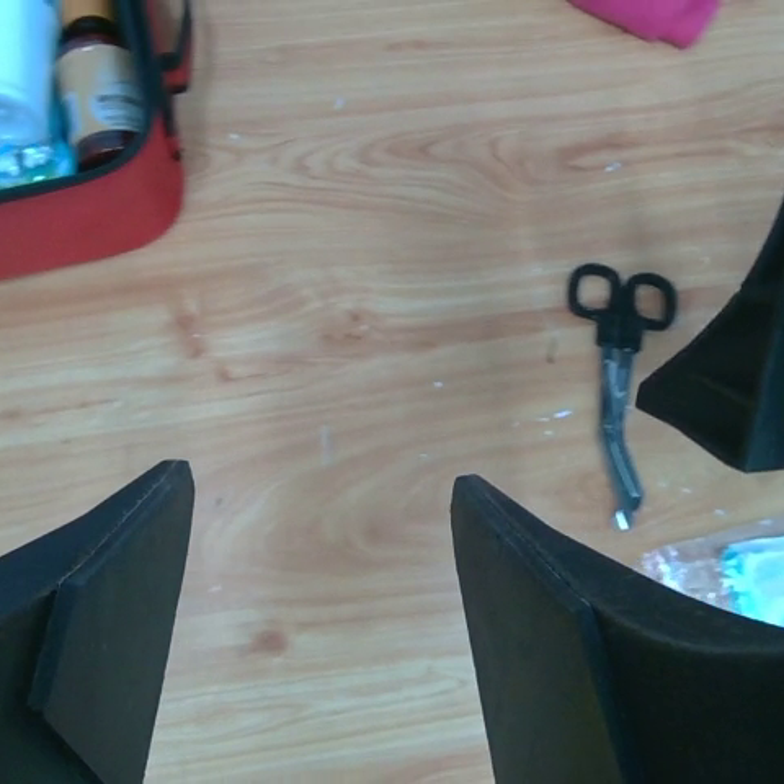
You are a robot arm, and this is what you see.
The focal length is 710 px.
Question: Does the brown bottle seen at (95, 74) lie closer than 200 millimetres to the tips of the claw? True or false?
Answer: false

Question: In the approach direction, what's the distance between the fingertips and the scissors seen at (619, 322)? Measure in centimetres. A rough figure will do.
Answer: 21 centimetres

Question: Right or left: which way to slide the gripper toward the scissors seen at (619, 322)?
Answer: right

